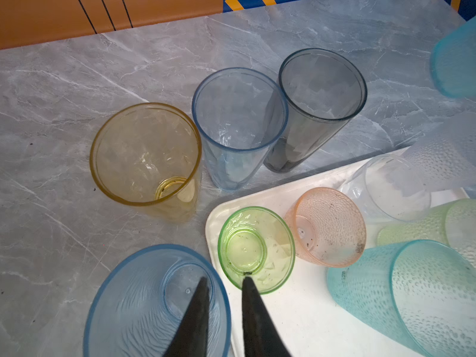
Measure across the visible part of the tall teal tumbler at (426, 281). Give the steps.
Actual size ~ 8.1 cm
Edges: (395, 340), (446, 245)
Apparent size = sqrt((446 - 395)**2 + (340 - 245)**2) = 108 px
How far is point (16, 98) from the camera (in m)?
0.329
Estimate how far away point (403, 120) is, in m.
0.355
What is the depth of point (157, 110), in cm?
17.2
